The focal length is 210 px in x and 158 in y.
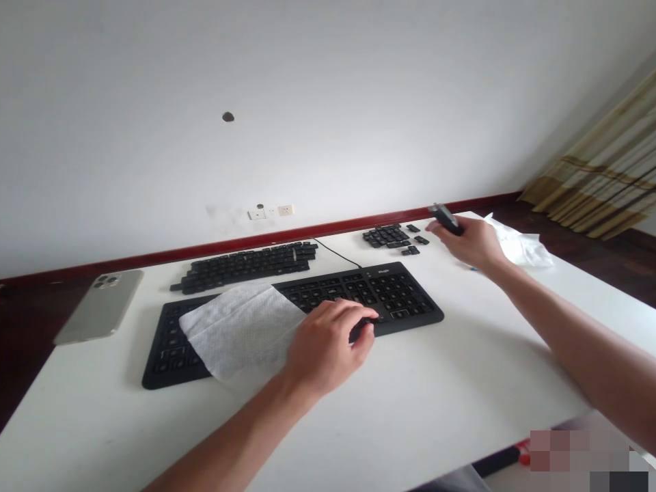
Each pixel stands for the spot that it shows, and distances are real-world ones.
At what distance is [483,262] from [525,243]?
276mm

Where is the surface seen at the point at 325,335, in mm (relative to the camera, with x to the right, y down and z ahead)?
(-3, 137, 246)

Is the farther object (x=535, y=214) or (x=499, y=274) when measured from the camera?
(x=535, y=214)

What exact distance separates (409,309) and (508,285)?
0.140m

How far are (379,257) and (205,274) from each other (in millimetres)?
350

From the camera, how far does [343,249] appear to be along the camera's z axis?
465mm

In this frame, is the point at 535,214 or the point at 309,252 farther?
the point at 535,214

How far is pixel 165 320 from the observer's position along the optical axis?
319 mm

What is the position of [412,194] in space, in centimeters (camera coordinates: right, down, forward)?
(54.4, -44.0, 138.7)

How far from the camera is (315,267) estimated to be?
1.375 feet

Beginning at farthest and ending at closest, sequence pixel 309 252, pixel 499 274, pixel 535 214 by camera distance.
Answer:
pixel 535 214, pixel 309 252, pixel 499 274

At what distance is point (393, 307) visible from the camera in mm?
345

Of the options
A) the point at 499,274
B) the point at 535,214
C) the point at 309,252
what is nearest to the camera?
the point at 499,274

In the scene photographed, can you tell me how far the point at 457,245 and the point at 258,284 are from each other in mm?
337

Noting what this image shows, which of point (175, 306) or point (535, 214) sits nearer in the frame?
point (175, 306)

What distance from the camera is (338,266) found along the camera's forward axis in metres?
0.420

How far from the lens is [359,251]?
46.0 centimetres

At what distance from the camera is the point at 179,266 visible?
0.421 metres

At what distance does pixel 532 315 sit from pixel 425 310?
127 mm

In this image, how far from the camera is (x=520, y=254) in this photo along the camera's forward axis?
46.0cm

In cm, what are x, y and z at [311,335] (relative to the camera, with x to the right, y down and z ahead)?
(-2.0, 14.1, 25.4)

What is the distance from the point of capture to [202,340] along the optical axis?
29.2 centimetres

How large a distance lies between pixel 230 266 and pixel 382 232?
351 mm
